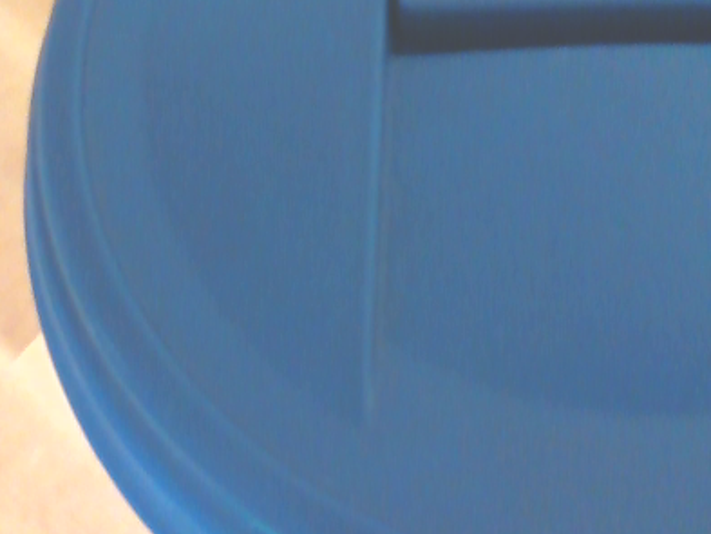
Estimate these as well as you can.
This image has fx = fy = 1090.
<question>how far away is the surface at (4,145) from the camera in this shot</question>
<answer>approx. 0.442 m</answer>
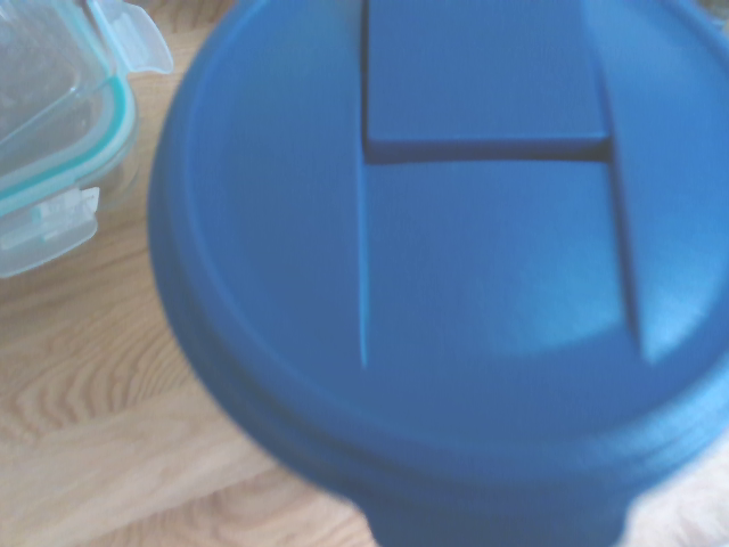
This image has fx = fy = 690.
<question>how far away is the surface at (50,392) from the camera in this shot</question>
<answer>approx. 0.329 m</answer>
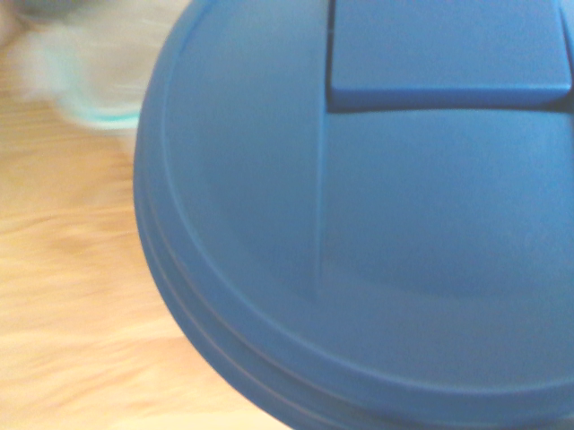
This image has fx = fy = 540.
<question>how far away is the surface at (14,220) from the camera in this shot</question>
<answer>approx. 0.398 m</answer>
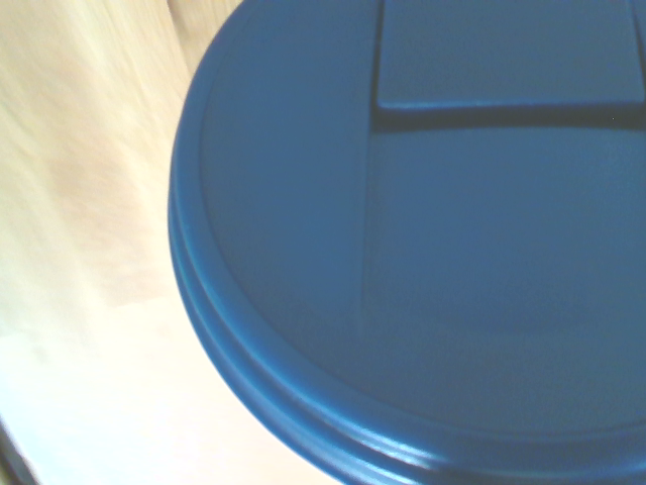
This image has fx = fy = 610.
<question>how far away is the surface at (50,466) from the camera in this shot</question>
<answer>approx. 0.495 m</answer>
